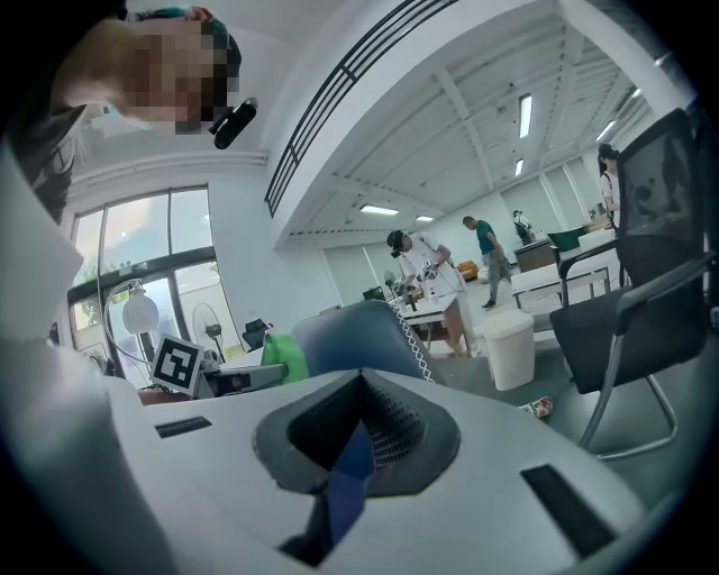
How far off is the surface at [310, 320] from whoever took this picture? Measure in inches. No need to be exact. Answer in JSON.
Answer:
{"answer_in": 15}
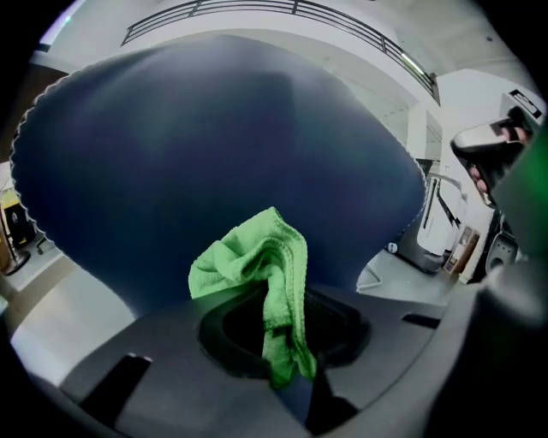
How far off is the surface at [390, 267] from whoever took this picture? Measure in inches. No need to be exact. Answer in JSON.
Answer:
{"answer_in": 41}
